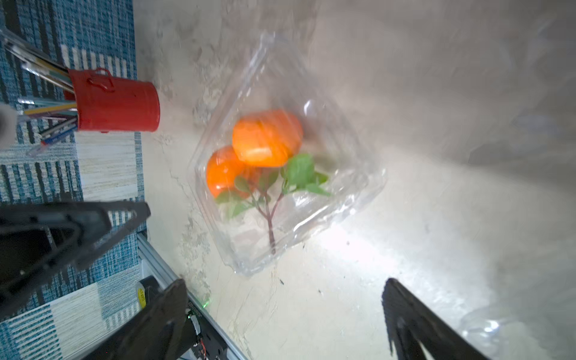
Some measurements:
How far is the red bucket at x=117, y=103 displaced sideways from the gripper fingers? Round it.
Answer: About 11 inches to the left.
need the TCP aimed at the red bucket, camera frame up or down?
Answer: That's a move up.
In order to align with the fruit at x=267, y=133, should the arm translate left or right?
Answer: Confirmed: left.
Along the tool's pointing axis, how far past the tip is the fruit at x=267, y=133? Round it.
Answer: 4 inches forward.
